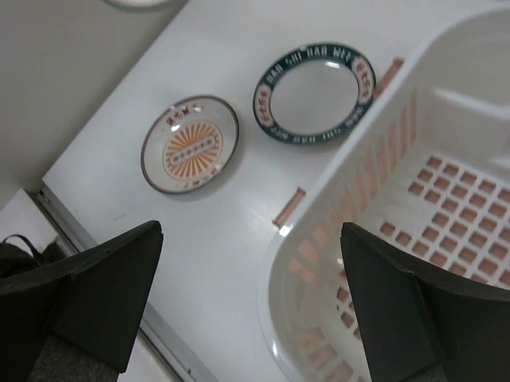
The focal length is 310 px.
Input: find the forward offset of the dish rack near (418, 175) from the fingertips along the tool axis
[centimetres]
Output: 19.6
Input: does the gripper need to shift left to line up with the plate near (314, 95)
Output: No
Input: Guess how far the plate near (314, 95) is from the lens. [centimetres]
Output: 52.0
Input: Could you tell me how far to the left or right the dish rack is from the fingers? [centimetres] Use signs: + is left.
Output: -21.0
